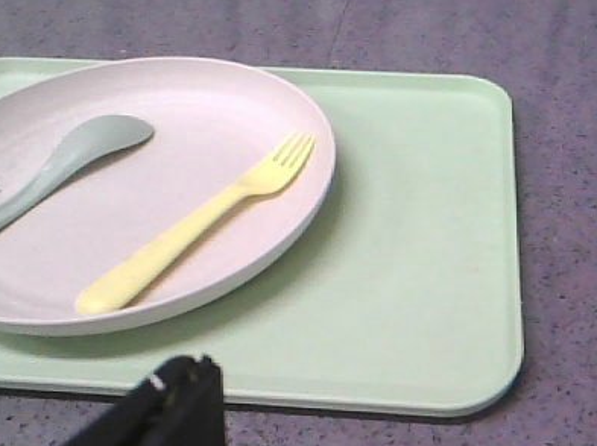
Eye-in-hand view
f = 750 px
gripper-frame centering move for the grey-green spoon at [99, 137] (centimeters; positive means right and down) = -18.2, 5.0
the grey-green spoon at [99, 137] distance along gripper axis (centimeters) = 32.6
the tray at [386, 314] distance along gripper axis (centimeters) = 21.2
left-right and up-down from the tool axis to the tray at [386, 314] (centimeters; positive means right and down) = -1.1, 10.3
